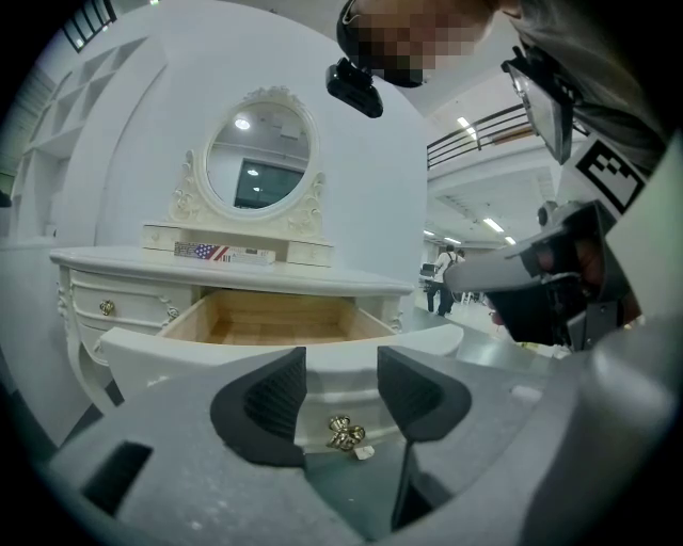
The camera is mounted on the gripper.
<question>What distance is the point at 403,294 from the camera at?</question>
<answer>The depth is 39.6 centimetres.</answer>
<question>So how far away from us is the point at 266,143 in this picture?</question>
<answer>Depth: 59.9 centimetres.</answer>
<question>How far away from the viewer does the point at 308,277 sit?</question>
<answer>Depth: 29.2 centimetres.</answer>
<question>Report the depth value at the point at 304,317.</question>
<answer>The camera is 38.1 centimetres from the point at 304,317.</answer>
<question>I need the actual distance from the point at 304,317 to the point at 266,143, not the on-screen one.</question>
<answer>79.6 centimetres or so.</answer>
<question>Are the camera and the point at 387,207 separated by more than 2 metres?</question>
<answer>No.</answer>
